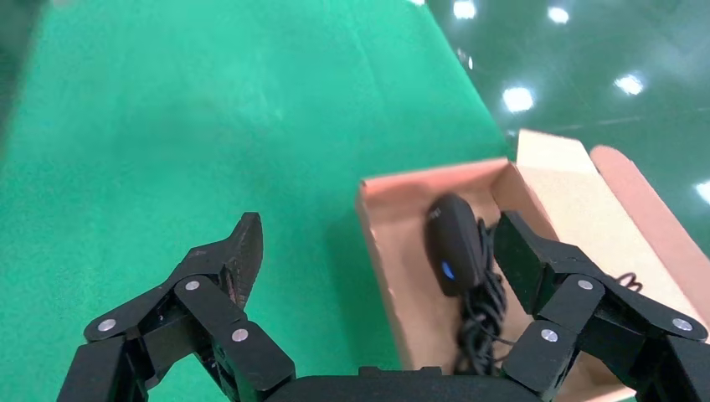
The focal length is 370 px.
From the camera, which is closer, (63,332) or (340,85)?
(63,332)

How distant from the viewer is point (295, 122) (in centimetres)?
46.8

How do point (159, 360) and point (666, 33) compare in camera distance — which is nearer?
point (159, 360)

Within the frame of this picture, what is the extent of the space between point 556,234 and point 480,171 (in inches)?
4.03

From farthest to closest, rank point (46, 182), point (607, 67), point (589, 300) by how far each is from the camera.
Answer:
1. point (607, 67)
2. point (46, 182)
3. point (589, 300)

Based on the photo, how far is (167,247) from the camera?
1.185ft

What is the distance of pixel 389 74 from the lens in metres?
0.54

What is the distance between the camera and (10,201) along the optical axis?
0.36 metres

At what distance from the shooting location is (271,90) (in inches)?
19.39

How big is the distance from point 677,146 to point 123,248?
757 millimetres

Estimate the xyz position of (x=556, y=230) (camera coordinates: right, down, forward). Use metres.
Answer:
(0.215, 0.028, 0.392)

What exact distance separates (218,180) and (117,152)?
0.12 metres

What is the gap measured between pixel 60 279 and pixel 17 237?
6.7 cm

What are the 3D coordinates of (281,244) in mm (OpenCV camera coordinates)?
(-78, 41, 379)

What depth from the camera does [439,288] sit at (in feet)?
1.24

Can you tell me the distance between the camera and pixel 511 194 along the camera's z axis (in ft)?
1.38

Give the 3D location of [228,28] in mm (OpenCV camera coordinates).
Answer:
(-196, -268, 550)

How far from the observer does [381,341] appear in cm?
34.2

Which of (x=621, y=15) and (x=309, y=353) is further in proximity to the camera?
(x=621, y=15)

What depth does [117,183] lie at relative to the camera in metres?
0.39

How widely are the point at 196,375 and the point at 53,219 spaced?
0.717ft

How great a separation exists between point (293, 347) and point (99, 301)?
180 mm

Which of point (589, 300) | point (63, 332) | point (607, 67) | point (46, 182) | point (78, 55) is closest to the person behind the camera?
point (589, 300)
